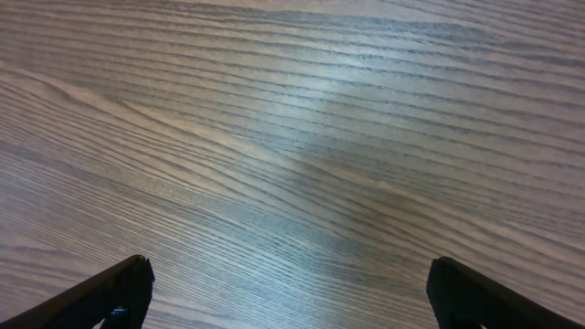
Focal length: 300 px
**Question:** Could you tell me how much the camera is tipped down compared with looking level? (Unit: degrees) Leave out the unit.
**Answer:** 76

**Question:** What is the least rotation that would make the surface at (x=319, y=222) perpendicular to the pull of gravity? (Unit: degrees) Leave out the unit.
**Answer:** 0

